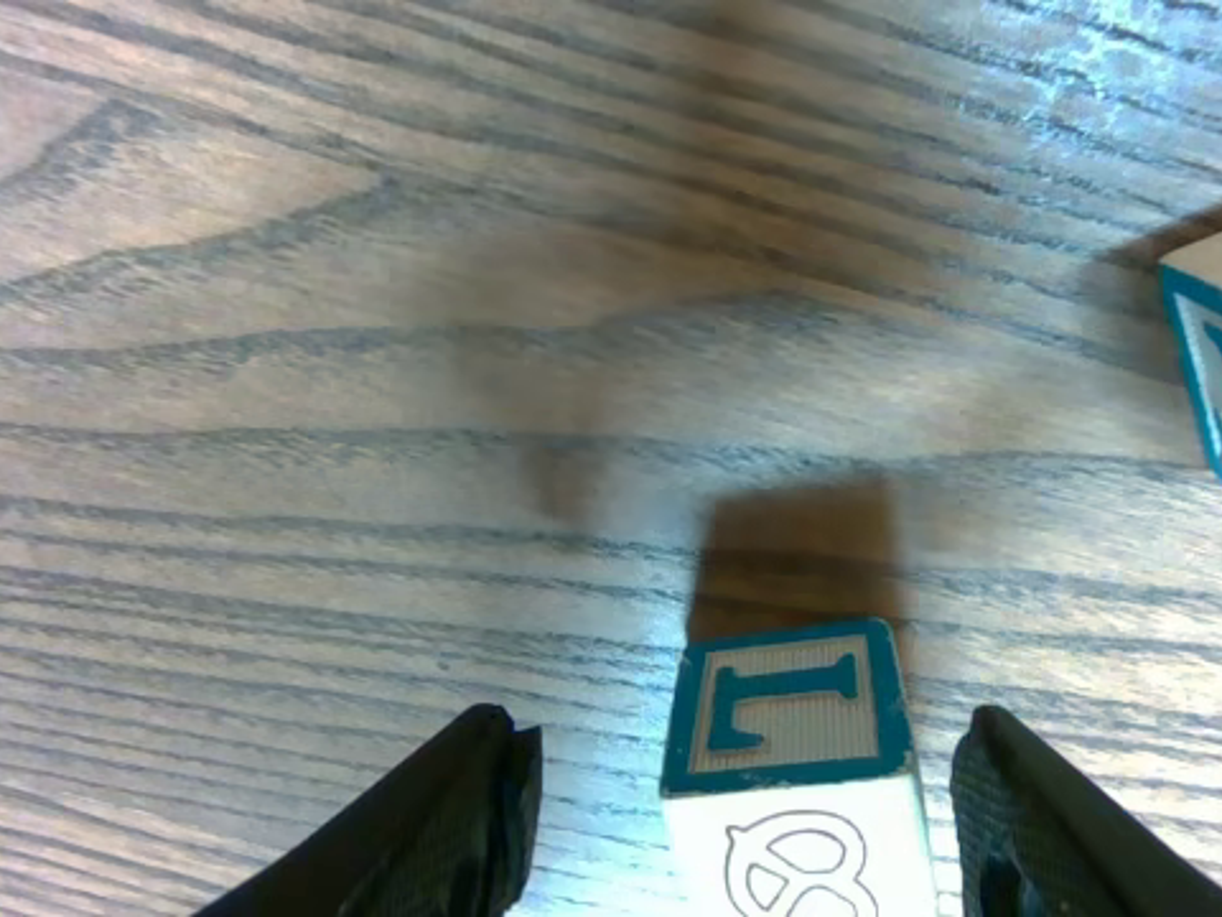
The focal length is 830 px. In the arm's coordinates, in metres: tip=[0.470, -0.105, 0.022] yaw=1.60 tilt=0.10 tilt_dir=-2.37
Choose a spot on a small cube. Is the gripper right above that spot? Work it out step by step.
Small cube: at (793, 793)
Going straight down, the gripper lands at: (709, 753)
Error right in the image ≈ 0.009 m
Error up in the image ≈ 0.002 m
Image right, in the arm's axes = (cos(yaw), sin(yaw)) = (cos(1.60), sin(1.60)) = (-0.029, 1.000)
Image up, in the arm's axes = (-sin(yaw), cos(yaw)) = (-1.000, -0.029)
Move = error right × image right + error up × image up = 0.009 × (-0.029, 1.000) + 0.002 × (-1.000, -0.029) = (-0.002, 0.009) m
New position = tip + move = (0.470, -0.105) + (-0.002, 0.009) = (0.468, -0.096) m
Distance to move = √((-0.002)² + 0.009²) = 0.009 m
Lined up (within 0.02 m)? 0.009 < 0.02, so yes
